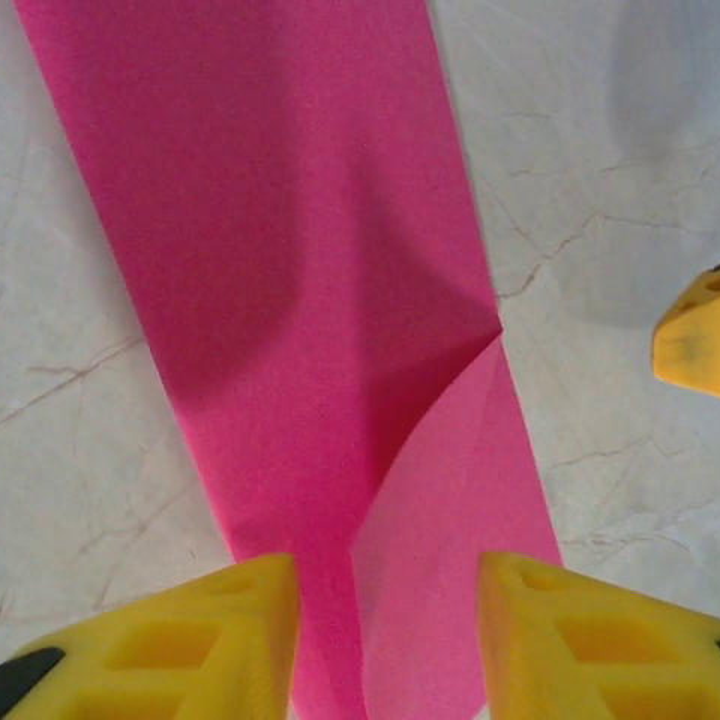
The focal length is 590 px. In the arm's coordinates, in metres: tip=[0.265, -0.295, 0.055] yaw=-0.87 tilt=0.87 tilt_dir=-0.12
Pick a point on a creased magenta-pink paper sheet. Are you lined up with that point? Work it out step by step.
Creased magenta-pink paper sheet: pixel (264, 146)
Spot straight below the gripper: (276, 550)
Error right in the picture: about -0.005 m
Error up in the picture: about 0.080 m
Picture right, in the arm's axes = (cos(yaw), sin(yaw)) = (cos(-0.87), sin(-0.87)) = (0.645, -0.764)
Picture up, in the arm's axes = (-sin(yaw), cos(yaw)) = (0.764, 0.645)
Move = error right * picture right + error up * picture up = -0.005 * (0.645, -0.764) + 0.080 * (0.764, 0.645) = (0.058, 0.055) m
New position = tip + move = (0.265, -0.295) + (0.058, 0.055) = (0.323, -0.240) m
Length of the move = sqrt(0.058^2 + 0.055^2) = 0.080 m
Lined up (within 0.02 m)? 0.080 >= 0.02, so no
